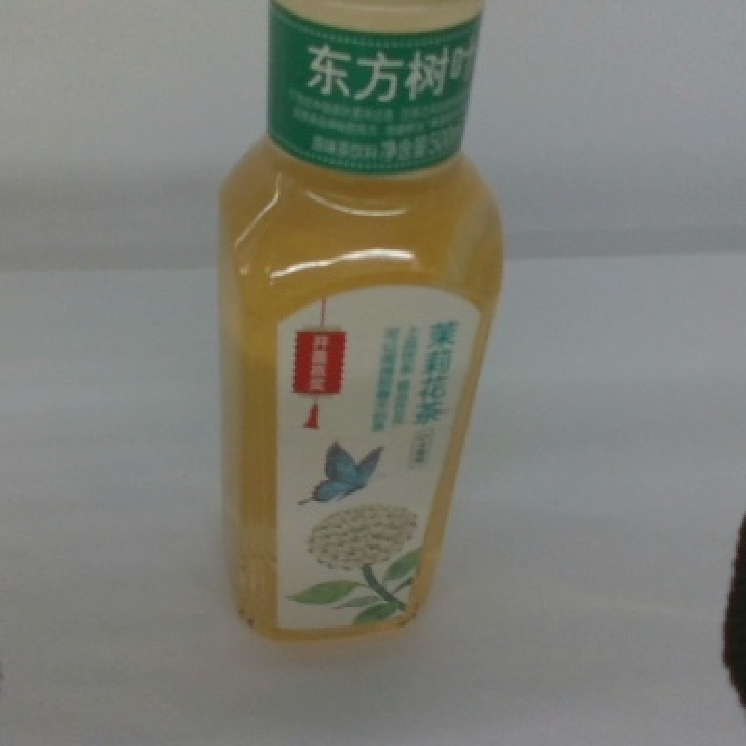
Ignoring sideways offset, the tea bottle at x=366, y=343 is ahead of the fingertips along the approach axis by 8.7 cm.
